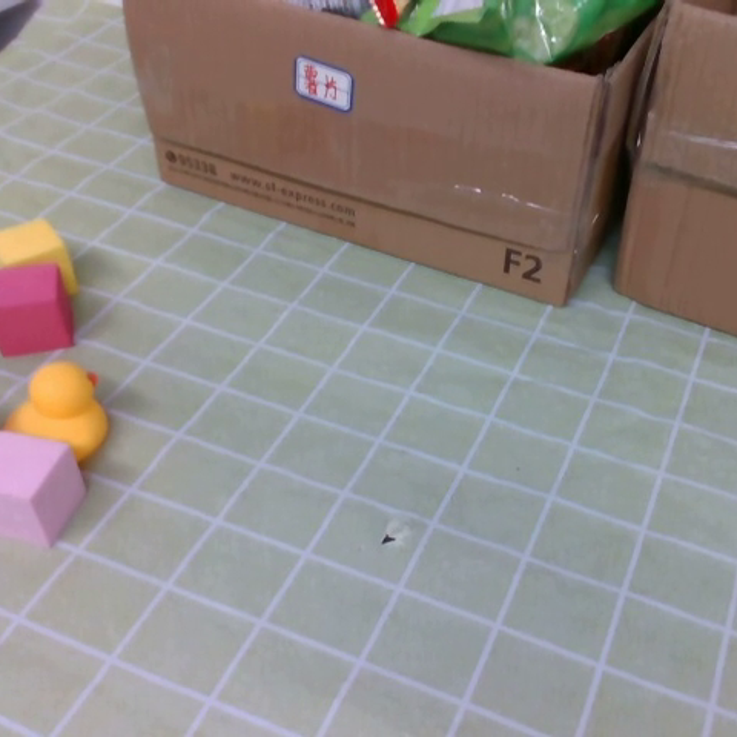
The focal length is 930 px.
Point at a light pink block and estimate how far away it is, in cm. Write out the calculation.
Location: (31, 482)
Edge pixels: (18, 539), (39, 440)
Size in the image = √((39 − 18)² + (539 − 440)²) = 101 px
Physical size ≈ 4.6 cm
Distance from the camera = focal length × physical size / size in the image = 930 × 4.6 / 101 = 42.4 cm
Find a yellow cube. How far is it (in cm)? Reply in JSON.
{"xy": [25, 244], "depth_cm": 53.7}
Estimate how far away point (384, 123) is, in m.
0.540
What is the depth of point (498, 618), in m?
0.417
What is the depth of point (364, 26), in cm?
50.7
